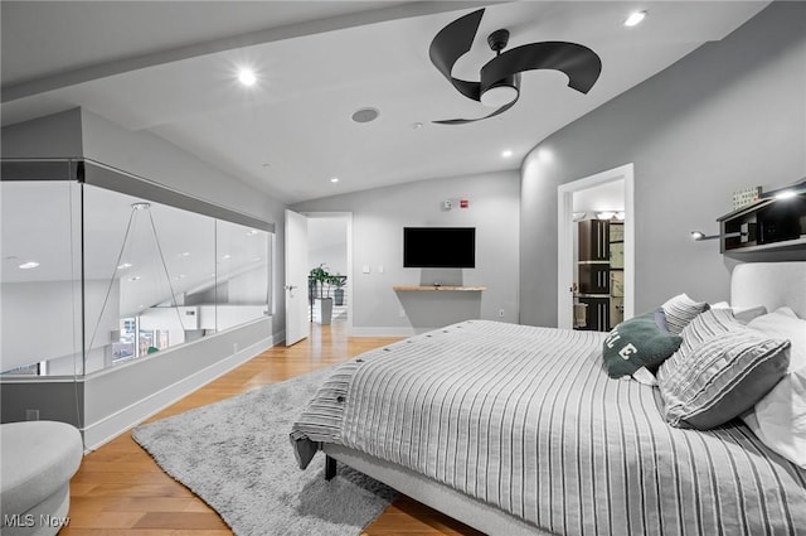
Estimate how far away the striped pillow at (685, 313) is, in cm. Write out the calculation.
Edge pixels: (670, 331), (704, 301)
True size ≈ 25.8 cm
Apparent size = √((704 - 670)² + (331 - 301)²) = 45 px
Focal length ≈ 330 px
Depth = focal length · true size / apparent size = 330 · 25.8 / 45 = 189.2 cm
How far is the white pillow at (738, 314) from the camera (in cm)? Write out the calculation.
Edge pixels: (709, 306), (767, 313)
True size ≈ 29.3 cm
Apparent size = √((767 - 709)² + (313 - 306)²) = 58 px
Depth = focal length · true size / apparent size = 330 · 29.3 / 58 = 166.7 cm
